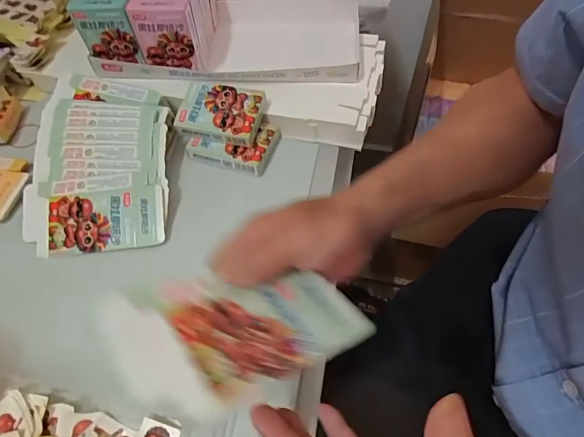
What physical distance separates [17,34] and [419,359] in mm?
726

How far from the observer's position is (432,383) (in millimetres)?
409

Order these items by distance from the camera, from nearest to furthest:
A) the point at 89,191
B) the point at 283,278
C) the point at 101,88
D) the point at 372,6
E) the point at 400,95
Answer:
1. the point at 283,278
2. the point at 89,191
3. the point at 101,88
4. the point at 372,6
5. the point at 400,95

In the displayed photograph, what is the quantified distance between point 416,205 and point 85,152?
0.358 m

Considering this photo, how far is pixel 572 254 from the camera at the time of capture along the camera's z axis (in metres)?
0.268

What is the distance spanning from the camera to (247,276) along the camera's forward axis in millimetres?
272

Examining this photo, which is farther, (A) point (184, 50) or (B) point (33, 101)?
(B) point (33, 101)

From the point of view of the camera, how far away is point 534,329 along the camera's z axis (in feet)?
1.036

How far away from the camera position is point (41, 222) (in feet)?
1.426

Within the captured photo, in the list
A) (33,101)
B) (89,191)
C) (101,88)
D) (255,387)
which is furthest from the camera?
(33,101)

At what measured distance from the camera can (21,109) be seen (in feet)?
1.771

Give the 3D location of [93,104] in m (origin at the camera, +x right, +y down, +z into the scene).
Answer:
(-0.231, -0.133, 0.483)

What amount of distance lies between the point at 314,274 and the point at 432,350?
0.671 feet

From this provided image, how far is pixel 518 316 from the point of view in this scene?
1.071ft

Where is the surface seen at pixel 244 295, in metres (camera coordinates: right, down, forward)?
(-0.030, 0.048, 0.258)

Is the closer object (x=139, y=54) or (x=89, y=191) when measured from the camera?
(x=89, y=191)

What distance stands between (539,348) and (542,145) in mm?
181

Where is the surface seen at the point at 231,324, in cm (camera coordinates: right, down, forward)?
(-3.5, 6.0, 23.7)

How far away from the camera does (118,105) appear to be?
1.586ft

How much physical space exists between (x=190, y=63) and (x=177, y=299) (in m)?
0.374

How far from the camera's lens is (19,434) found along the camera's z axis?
0.313 meters

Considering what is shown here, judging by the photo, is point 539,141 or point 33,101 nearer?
point 539,141

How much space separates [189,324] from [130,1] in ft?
1.319
